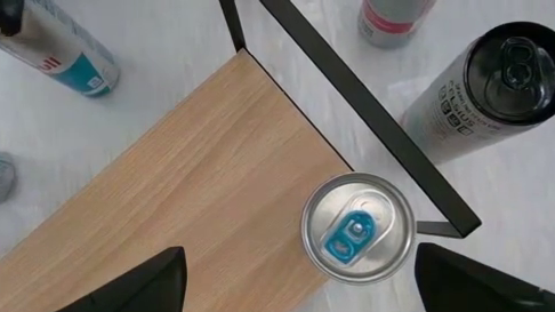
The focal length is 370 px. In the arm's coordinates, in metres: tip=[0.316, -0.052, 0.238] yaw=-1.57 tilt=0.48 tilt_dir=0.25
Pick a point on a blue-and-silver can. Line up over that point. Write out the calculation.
Blue-and-silver can: pixel (26, 26)
Spot straight below the gripper: (304, 261)
Error right in the picture ≈ -0.188 m
Error up in the picture ≈ 0.155 m
Picture right, in the arm's axes = (cos(yaw), sin(yaw)) = (cos(-1.57), sin(-1.57)) = (0.001, -1.000)
Picture up, in the arm's axes = (-sin(yaw), cos(yaw)) = (1.000, 0.001)
Move = error right · picture right + error up · picture up = -0.188 · (0.001, -1.000) + 0.155 · (1.000, 0.001) = (0.155, 0.188) m
New position = tip + move = (0.316, -0.052) + (0.155, 0.188) = (0.471, 0.136) m
Length of the move = √(0.155² + 0.188²) = 0.244 m
Lined up before the move (within 0.02 m)? 0.244 ≥ 0.02, so no
